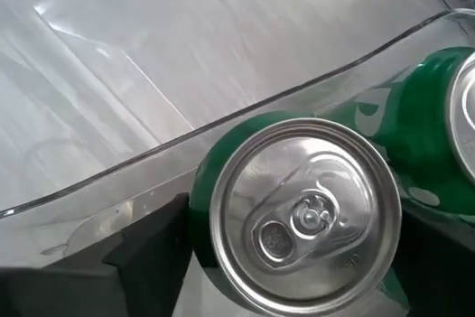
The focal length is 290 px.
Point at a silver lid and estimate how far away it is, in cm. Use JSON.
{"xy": [305, 209], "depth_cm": 8.4}
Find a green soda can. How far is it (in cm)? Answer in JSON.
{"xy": [451, 117], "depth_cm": 9.9}
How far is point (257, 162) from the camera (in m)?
0.085
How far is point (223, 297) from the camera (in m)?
0.198
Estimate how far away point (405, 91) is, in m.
0.120
